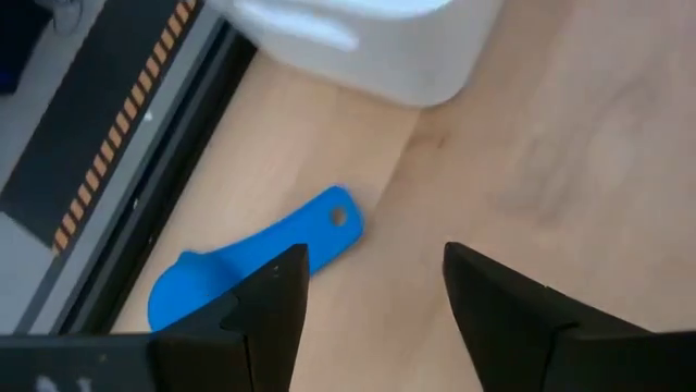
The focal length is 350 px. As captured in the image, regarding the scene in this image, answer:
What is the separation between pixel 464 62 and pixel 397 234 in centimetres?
8.7

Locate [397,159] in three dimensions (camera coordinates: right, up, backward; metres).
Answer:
(0.024, 0.020, -0.180)

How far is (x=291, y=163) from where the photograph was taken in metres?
0.197

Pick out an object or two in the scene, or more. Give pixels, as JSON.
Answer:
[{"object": "blue cup", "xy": [256, 256]}]

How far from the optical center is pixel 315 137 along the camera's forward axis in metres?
0.196

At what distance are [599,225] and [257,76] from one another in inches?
7.76

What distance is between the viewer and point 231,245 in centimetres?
19.3

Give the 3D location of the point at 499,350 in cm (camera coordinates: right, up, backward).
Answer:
(3.3, -3.3, -7.6)

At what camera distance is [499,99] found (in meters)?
0.171

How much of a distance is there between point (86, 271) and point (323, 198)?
0.158 metres

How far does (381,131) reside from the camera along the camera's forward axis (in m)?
0.186

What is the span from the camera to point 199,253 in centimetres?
20.3

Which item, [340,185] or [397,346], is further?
[340,185]

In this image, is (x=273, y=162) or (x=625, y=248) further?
(x=273, y=162)

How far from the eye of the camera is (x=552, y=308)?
0.208 ft

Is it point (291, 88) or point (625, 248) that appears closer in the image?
point (625, 248)

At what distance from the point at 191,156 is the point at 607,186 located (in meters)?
0.216

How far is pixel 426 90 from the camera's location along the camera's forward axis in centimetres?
16.8
